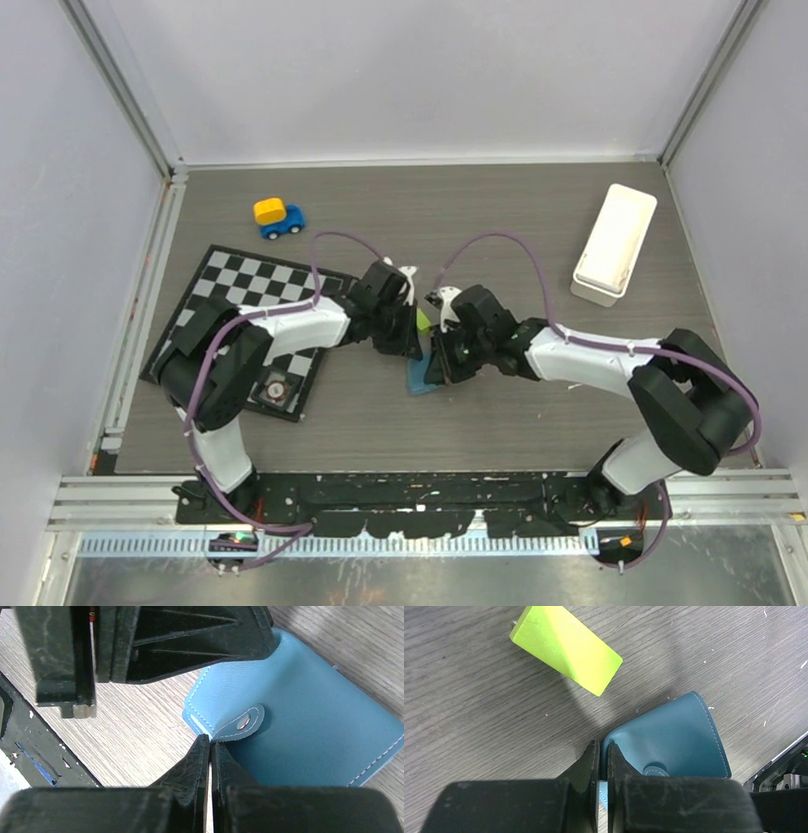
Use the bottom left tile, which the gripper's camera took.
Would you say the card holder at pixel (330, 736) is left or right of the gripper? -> I'd say right.
